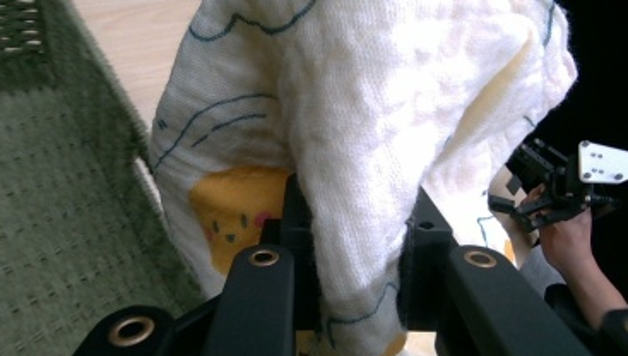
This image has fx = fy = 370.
the cloth seen at <365, 100> distance from lens (m) = 0.070
the cloth seen at <365, 100> / the point at <154, 223> distance (m) = 0.222
distance the point at <16, 315> to the point at <182, 153> (m) = 0.221
Distance (the point at <284, 60>, the point at <305, 326>) (m) = 0.058
deeper of the point at <284, 60> and the point at <154, 223> = point at <154, 223>
